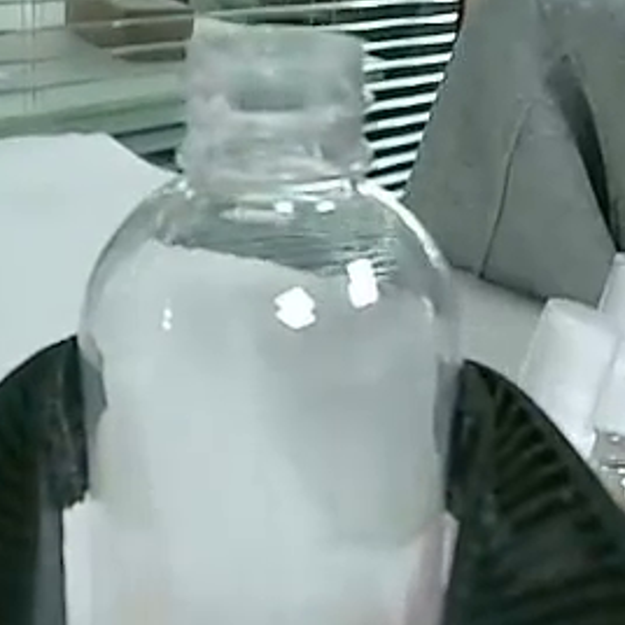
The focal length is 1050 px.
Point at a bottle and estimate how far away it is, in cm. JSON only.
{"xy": [269, 332], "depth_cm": 11.8}
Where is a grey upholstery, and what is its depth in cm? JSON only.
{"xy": [621, 110], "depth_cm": 43.8}
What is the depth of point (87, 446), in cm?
12.6
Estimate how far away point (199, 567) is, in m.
0.13
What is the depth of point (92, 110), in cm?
87.9
